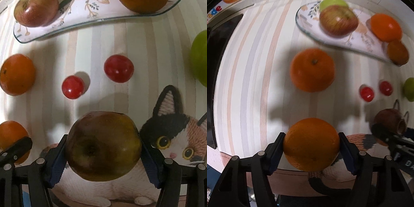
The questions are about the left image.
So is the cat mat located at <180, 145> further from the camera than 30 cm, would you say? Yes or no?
no
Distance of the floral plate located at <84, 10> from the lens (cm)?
~13.4 cm
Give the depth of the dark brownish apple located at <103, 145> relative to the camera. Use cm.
~7.8 cm
